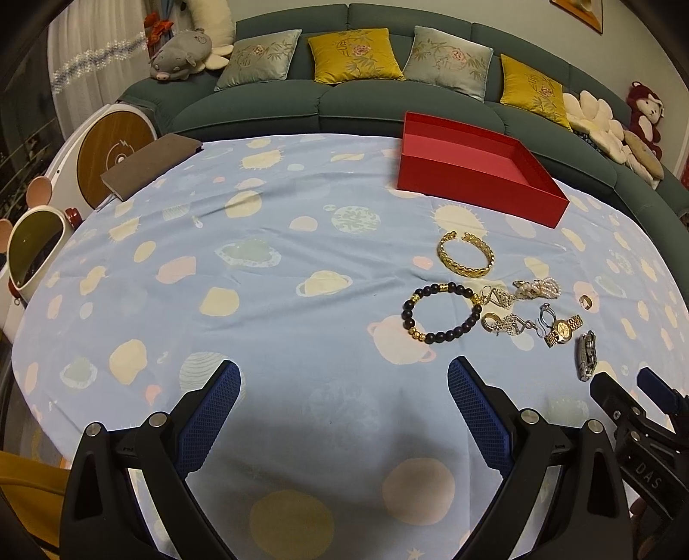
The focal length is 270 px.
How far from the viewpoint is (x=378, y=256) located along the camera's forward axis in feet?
0.79

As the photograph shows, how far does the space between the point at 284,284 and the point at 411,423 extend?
0.14m

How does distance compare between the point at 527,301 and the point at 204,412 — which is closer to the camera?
the point at 204,412

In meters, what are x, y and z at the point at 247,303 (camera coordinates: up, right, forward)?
(-0.011, -0.079, 0.206)

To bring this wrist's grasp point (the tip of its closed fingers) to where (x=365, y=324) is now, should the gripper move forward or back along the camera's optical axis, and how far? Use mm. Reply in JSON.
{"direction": "forward", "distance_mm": 66}

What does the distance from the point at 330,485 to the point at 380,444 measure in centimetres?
4.0

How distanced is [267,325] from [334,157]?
0.29 m

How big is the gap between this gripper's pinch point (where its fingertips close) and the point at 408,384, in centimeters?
6.3

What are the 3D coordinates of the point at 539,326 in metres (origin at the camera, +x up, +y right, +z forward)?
(-0.033, 0.173, 0.192)

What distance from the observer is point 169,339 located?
181 millimetres

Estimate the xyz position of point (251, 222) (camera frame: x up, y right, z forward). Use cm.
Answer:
(7.4, -10.4, 27.3)

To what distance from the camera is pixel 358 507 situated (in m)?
0.12

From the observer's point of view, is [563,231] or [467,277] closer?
[467,277]

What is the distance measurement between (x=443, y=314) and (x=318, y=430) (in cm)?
12.8

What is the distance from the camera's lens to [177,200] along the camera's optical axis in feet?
1.02

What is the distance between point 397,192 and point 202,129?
103.6 cm

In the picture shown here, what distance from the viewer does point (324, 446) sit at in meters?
0.14

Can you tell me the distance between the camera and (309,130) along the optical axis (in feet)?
2.86

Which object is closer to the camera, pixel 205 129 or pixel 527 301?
pixel 527 301

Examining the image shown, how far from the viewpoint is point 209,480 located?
121mm

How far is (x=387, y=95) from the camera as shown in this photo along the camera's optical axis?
0.79 m

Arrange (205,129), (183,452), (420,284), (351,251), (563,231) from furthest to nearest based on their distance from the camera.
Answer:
(205,129) → (563,231) → (351,251) → (420,284) → (183,452)

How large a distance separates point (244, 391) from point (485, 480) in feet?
0.56

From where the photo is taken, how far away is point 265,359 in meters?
0.18

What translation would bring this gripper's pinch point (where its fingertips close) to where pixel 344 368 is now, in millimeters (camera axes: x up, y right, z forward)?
(-18, -1, 45)

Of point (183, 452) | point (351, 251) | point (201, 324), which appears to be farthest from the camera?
point (351, 251)

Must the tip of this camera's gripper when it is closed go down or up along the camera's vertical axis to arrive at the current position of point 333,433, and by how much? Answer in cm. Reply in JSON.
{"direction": "down", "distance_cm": 5.3}
